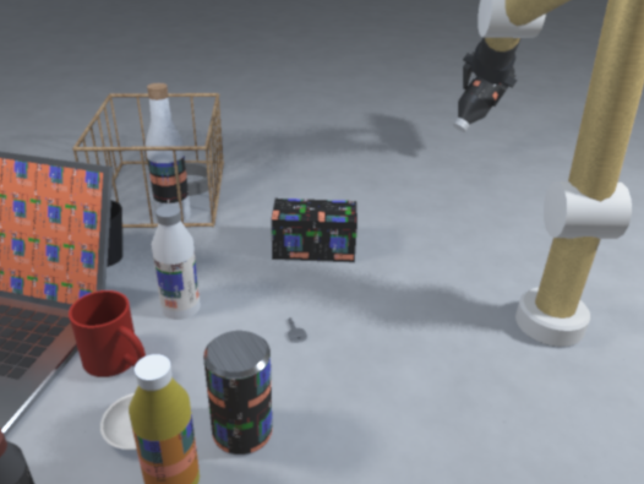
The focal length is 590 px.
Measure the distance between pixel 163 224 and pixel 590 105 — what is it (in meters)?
0.513

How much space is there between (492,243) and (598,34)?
159.4 cm

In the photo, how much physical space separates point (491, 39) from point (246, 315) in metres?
0.542

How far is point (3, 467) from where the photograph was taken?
503 millimetres

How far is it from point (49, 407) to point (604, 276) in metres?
0.793

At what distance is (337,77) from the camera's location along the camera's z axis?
1682mm

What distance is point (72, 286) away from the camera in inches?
30.64

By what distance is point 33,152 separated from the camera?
121.8cm

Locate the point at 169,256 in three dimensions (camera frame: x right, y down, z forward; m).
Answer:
(-0.193, 0.019, 0.737)

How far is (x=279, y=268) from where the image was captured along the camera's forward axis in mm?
899

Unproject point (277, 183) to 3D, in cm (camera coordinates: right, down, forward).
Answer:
(-8.7, -11.4, 113.3)

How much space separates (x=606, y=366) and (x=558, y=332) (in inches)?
2.73

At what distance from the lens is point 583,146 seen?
2.175 feet

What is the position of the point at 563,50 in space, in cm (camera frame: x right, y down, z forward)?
(81.0, -64.0, 197.8)

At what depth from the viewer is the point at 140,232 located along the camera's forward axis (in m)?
0.974

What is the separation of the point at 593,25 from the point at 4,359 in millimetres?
2365

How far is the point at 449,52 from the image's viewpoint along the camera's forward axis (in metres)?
1.934

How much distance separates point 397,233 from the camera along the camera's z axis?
99.4cm
